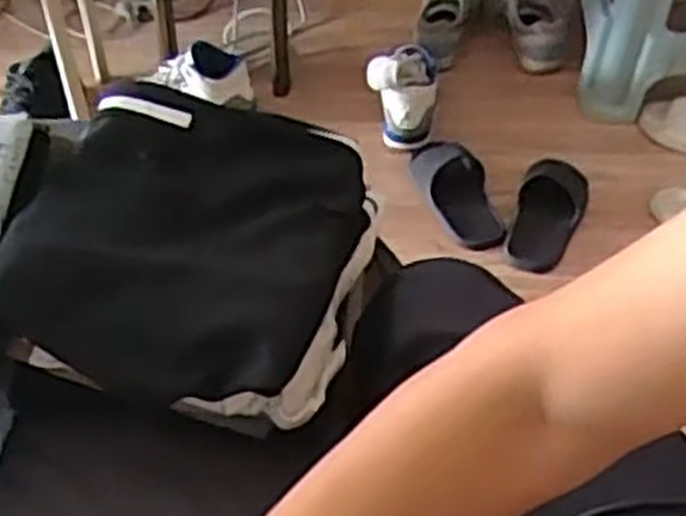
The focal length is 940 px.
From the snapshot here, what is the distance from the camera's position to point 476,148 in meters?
1.691

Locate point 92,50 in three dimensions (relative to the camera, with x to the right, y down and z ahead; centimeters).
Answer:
(-52.7, -43.5, 197.2)

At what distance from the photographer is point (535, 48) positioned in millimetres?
1801

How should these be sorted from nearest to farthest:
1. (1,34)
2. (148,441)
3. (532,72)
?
(148,441), (532,72), (1,34)

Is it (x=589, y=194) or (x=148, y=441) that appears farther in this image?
(x=589, y=194)

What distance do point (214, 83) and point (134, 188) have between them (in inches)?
39.79

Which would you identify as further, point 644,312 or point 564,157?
point 564,157

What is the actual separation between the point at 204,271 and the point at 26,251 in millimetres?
134

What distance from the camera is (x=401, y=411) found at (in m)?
0.443

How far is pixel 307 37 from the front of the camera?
6.718 ft

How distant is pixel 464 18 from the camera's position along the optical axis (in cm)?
191.3

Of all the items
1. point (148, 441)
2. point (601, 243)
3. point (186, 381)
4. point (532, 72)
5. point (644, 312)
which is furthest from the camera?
point (532, 72)

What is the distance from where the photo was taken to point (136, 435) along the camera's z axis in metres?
0.726

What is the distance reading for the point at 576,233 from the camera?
1.535 metres

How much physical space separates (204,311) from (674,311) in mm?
388

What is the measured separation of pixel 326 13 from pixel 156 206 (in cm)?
140.6

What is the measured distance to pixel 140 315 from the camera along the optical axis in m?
0.667

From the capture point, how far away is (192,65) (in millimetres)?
1734

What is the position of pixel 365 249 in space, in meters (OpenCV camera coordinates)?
(0.018, -0.007, 0.807)

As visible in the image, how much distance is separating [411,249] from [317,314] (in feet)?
2.993

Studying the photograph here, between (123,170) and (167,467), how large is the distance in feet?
0.810

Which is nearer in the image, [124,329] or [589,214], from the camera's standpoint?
[124,329]

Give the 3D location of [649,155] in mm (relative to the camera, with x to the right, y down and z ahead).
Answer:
(512, -169, 1660)
